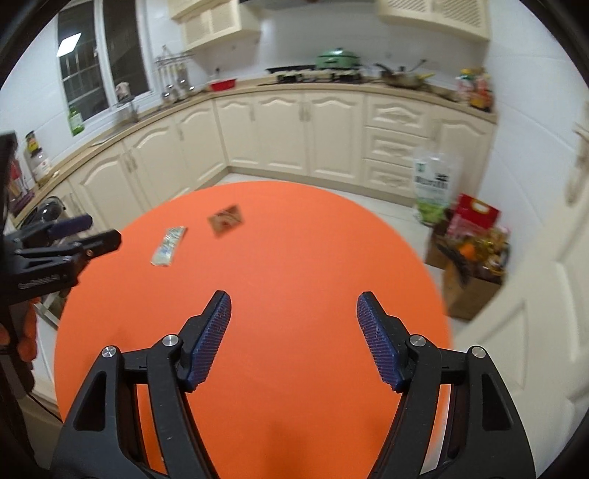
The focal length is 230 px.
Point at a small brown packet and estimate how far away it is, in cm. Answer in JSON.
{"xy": [225, 219], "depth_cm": 35.2}
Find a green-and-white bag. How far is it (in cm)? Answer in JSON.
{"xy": [434, 188], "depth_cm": 115.5}
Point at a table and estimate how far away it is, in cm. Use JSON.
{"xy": [295, 369], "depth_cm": 18.2}
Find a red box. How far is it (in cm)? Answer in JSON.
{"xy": [477, 214], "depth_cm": 81.9}
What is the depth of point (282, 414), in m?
0.149
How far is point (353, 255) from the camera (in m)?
0.278
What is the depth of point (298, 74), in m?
1.352
